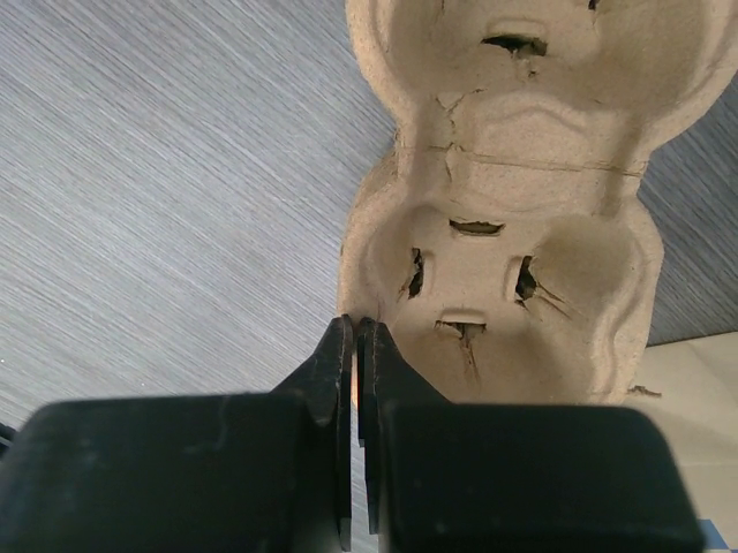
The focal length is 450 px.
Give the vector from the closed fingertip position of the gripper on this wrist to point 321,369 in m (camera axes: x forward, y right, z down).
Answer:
(-0.051, -0.008, 0.002)

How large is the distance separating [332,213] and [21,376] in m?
0.25

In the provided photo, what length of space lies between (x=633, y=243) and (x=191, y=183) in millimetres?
201

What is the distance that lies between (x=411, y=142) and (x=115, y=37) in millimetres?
161

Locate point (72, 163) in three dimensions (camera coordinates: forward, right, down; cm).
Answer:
(23.0, -15.4, -5.8)

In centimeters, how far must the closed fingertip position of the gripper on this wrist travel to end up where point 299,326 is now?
12.8

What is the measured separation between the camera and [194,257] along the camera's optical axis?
0.828ft

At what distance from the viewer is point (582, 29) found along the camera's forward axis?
0.492 ft

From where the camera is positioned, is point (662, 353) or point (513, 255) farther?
point (662, 353)

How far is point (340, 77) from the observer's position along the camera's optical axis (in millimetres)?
205

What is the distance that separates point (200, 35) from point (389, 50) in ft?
0.39

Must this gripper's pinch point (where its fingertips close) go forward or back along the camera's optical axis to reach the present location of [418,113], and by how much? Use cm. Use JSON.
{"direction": "back", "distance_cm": 2.1}

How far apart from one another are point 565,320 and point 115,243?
0.23 metres

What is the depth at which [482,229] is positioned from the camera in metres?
0.18

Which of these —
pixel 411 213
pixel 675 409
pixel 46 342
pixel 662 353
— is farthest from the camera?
pixel 46 342

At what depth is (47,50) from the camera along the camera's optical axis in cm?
20.6

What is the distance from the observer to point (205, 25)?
198 millimetres

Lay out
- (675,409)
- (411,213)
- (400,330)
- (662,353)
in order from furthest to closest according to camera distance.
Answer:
(662,353) > (675,409) > (400,330) > (411,213)

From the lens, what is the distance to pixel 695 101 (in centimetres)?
11.7

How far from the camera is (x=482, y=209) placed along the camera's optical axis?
5.60 inches

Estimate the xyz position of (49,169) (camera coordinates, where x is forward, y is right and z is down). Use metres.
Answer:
(0.233, -0.168, -0.055)

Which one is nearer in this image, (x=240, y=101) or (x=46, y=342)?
(x=240, y=101)

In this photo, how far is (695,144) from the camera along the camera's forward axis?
21.1 centimetres

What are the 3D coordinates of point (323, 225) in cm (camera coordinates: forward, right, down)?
(24.0, -2.5, -2.7)

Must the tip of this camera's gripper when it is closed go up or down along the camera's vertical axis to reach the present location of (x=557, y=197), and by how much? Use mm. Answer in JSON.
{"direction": "up", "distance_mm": 42}

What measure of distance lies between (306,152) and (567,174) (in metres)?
0.13

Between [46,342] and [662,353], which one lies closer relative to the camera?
[662,353]
